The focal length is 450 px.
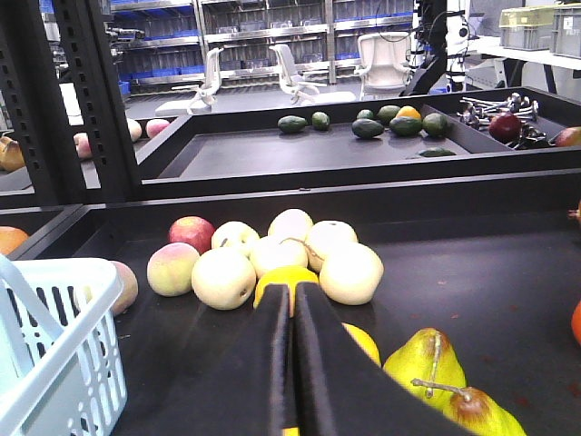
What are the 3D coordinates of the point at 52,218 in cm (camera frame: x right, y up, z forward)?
(-44.2, -2.5, 85.4)

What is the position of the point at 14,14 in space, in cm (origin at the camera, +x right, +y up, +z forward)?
(-46.5, 32.7, 77.3)

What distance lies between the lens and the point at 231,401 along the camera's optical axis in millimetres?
66

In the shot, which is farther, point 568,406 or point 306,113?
point 306,113

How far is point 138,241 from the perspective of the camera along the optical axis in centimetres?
85.3

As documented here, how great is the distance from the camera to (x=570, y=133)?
3.224ft

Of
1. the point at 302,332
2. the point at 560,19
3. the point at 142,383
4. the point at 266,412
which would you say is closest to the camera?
the point at 266,412

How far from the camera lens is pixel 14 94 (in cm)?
79.4

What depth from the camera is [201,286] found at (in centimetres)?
59.3

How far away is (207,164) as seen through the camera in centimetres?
124.7

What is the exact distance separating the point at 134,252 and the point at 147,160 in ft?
1.177

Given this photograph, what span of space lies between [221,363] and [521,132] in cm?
125.5

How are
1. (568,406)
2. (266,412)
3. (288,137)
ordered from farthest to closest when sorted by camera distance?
1. (288,137)
2. (568,406)
3. (266,412)

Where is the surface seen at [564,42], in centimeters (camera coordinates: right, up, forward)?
(133.7, 78.9, 218.2)

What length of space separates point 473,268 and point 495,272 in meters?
0.029

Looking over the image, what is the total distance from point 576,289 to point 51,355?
1.975ft

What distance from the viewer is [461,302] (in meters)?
0.584

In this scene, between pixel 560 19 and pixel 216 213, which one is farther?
pixel 560 19

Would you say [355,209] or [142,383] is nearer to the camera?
[142,383]

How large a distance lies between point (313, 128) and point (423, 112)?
14.53 inches

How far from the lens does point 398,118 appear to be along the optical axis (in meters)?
1.364

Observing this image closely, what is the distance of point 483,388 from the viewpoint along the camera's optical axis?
17.75 inches

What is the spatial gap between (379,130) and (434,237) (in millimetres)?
654
